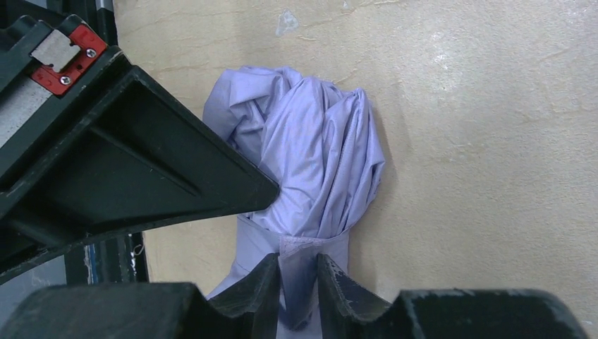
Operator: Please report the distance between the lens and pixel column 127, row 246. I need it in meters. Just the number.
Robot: 0.280
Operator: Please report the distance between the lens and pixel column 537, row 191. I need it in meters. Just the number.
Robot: 0.140
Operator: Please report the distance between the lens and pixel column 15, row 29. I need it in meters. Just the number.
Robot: 0.080
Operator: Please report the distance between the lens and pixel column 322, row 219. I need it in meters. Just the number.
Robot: 0.149
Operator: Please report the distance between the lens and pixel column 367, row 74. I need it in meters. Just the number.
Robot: 0.178
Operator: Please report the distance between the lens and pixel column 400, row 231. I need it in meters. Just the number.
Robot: 0.169
